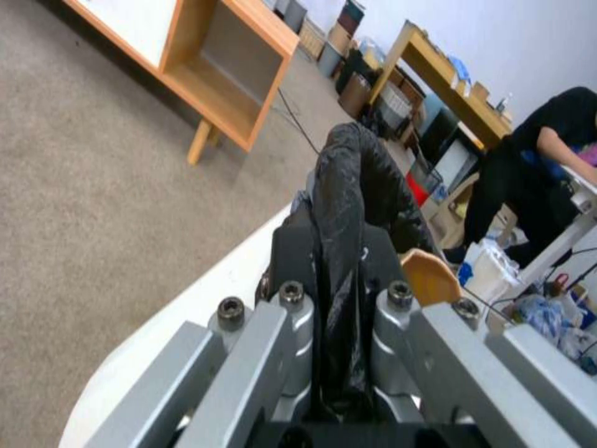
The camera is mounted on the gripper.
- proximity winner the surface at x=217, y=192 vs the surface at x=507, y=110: The surface at x=217, y=192.
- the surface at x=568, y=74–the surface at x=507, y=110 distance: 106 centimeters.
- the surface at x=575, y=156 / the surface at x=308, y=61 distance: 223 centimeters.
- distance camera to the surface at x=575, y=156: 163 centimeters.
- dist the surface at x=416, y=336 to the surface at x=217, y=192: 94 centimeters.
